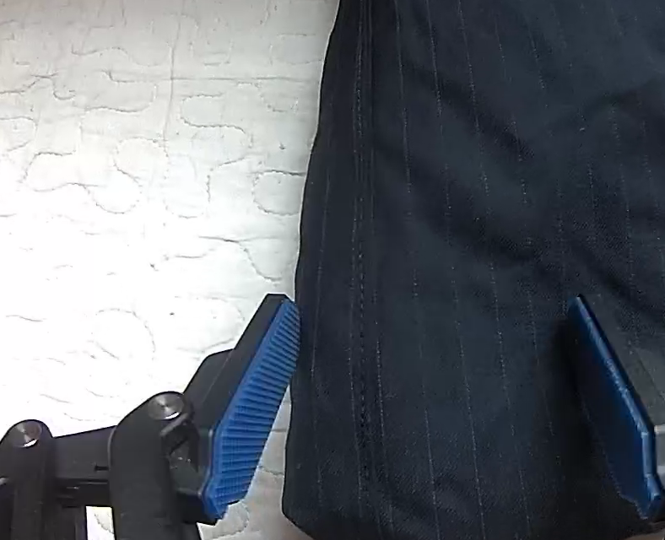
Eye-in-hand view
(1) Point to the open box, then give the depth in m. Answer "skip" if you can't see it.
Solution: skip
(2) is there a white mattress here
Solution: yes
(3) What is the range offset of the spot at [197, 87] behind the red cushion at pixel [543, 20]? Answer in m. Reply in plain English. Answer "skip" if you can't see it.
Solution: skip
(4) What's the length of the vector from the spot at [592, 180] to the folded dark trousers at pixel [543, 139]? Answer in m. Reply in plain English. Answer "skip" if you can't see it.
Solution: ~0.017 metres
